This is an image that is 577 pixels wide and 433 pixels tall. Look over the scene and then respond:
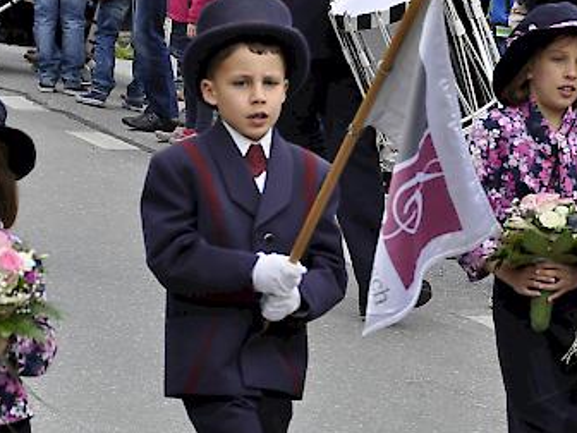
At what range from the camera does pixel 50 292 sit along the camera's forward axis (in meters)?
8.53

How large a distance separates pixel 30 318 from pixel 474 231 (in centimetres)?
111

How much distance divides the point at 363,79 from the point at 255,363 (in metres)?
3.60

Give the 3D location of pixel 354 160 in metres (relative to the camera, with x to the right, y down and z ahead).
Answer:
(0.26, -0.22, 8.15)

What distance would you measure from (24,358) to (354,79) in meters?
4.05

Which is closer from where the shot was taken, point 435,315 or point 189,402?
point 189,402

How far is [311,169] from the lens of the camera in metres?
4.63

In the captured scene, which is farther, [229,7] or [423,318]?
[423,318]

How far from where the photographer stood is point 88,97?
14.6 meters

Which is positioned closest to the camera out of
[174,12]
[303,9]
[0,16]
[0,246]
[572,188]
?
[0,246]

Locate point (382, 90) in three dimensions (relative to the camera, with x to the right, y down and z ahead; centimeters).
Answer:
(20, -27, 450)

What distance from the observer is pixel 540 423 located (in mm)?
5056

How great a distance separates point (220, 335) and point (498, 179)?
1048 mm

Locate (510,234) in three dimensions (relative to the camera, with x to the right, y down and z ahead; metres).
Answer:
(0.53, 0.04, 4.95)

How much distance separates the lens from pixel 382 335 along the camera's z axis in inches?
321

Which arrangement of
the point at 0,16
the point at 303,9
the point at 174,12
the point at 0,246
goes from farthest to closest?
the point at 0,16 > the point at 174,12 > the point at 303,9 > the point at 0,246

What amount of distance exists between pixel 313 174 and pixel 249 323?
1.22 ft

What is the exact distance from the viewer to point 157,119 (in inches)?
525

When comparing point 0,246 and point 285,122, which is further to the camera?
point 285,122

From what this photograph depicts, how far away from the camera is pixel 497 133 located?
206 inches

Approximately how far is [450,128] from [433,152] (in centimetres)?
8

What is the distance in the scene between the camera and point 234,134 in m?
4.55

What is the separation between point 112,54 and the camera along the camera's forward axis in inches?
573
